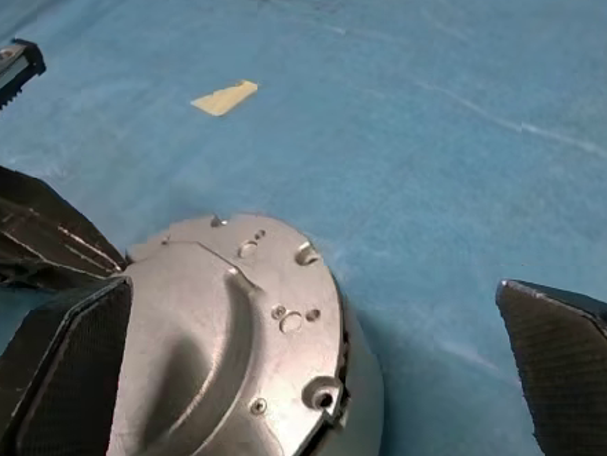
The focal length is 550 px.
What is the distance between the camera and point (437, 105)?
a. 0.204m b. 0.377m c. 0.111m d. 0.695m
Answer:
a.
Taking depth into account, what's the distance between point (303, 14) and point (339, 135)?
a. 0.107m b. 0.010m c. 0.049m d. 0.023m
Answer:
a.
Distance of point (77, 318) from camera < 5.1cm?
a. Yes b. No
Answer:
b.
